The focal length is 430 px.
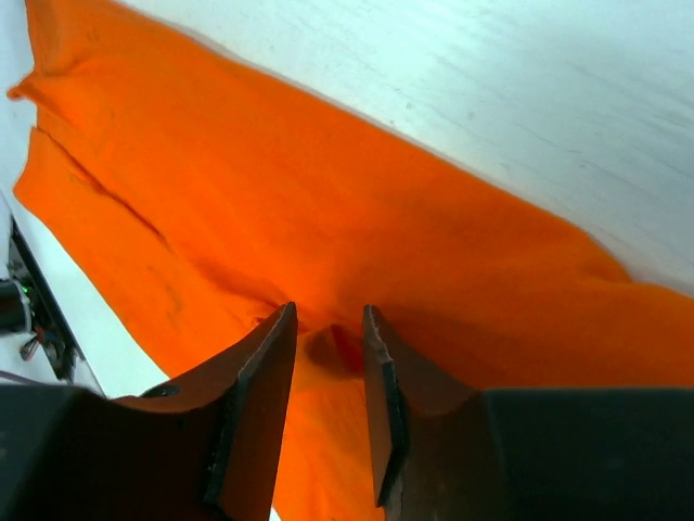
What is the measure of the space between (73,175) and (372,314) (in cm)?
35.4

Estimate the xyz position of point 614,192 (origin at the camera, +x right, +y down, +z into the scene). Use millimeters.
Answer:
(75, -21, 118)

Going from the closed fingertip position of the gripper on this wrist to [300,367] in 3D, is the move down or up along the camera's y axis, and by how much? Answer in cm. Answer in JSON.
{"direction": "down", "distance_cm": 3.1}

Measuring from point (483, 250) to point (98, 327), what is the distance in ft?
1.250

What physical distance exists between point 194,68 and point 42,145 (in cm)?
27.0

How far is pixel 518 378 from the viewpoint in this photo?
0.143m

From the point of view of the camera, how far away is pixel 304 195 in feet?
0.622

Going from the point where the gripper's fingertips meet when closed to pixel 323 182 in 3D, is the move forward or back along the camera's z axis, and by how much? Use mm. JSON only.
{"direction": "forward", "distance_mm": 32}

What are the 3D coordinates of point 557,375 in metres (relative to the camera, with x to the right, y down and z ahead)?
(0.068, 0.035, 0.135)

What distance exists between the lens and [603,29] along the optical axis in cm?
11.5

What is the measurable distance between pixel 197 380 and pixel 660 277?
12.0 cm

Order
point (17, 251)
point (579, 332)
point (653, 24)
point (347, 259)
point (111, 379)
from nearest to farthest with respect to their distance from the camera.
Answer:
1. point (653, 24)
2. point (579, 332)
3. point (347, 259)
4. point (111, 379)
5. point (17, 251)

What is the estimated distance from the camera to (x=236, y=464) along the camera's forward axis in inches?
2.91

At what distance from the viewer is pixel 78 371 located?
44.9cm

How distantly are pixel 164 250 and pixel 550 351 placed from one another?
0.241m

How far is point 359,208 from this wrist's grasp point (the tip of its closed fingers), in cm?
4.6

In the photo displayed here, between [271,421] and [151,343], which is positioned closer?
[271,421]

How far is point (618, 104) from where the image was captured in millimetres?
115

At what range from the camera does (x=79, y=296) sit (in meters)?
0.416

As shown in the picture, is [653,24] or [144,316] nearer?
[653,24]

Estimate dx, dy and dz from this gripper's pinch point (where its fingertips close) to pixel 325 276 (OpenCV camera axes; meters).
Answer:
(-0.003, -0.013, 0.037)

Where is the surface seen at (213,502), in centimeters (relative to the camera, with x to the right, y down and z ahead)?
(-2.2, 3.8, 6.8)

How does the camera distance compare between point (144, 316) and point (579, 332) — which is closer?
point (579, 332)

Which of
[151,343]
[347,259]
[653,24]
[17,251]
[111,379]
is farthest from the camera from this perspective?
[17,251]

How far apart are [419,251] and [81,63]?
0.327m

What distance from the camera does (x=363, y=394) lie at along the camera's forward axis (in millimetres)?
186

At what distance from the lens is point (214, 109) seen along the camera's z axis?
0.226 metres
